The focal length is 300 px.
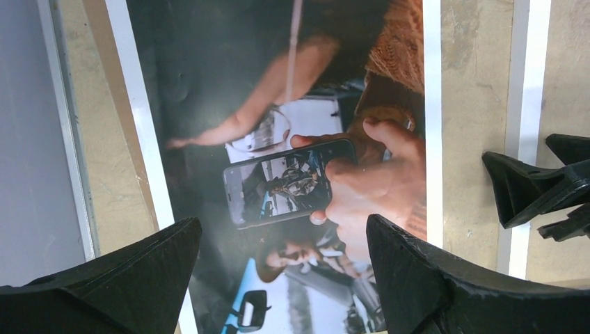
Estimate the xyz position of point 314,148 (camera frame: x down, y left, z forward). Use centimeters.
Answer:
(-2.1, -1.5, 30.1)

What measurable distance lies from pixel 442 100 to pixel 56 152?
0.406m

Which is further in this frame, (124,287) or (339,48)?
(339,48)

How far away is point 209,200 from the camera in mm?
305

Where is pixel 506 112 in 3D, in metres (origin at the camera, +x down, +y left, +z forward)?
(-0.060, -0.217, 0.310)

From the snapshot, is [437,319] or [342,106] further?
[342,106]

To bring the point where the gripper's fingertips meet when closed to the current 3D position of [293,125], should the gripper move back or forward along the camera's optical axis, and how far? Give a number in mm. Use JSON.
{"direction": "forward", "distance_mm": 146}

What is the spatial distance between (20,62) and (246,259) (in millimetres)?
286

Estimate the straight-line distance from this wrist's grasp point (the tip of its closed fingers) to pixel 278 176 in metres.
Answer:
0.158

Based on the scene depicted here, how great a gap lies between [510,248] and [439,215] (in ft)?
0.343

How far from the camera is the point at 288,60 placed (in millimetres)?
281

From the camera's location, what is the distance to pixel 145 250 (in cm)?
9.4

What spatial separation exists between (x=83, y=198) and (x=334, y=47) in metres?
0.302

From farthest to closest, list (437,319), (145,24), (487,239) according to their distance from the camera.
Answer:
(487,239) > (145,24) > (437,319)

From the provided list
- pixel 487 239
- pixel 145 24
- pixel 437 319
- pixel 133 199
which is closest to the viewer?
pixel 437 319

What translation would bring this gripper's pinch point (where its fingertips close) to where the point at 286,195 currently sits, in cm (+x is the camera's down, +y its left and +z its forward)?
(0.2, 0.6, 16.1)

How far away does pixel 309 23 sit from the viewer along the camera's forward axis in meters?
0.275

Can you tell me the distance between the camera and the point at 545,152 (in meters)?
0.322

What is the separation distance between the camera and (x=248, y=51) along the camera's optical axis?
0.277m

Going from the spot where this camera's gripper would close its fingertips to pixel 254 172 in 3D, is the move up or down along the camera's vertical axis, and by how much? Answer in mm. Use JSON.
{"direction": "up", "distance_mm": 22}

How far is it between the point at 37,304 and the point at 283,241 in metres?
0.273

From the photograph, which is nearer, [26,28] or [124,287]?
[124,287]

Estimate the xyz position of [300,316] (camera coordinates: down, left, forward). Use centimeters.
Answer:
(16.7, -0.1, 34.0)

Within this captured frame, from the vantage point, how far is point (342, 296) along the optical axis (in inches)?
13.31

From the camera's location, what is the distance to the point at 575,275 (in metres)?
0.357

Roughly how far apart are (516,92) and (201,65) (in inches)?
12.51

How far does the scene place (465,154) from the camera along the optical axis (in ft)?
1.041
